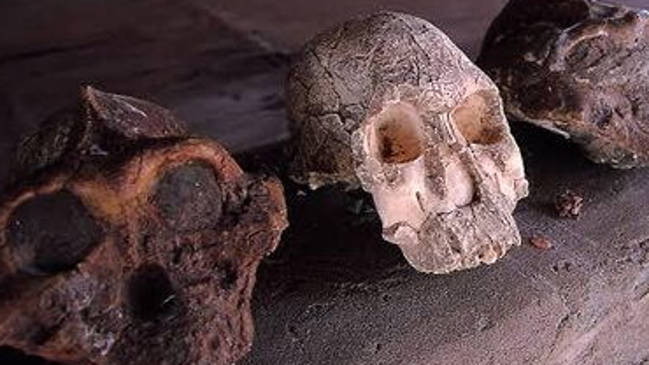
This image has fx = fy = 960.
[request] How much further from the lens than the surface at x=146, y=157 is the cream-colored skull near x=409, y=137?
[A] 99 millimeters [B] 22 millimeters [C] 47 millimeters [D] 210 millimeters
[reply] A
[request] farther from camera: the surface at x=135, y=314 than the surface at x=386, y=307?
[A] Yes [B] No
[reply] B
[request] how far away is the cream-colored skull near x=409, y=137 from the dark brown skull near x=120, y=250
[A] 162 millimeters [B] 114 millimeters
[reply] A
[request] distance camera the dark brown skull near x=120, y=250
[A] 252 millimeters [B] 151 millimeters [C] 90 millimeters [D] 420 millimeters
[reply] D
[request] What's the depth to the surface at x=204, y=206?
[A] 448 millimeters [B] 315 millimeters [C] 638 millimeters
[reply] A
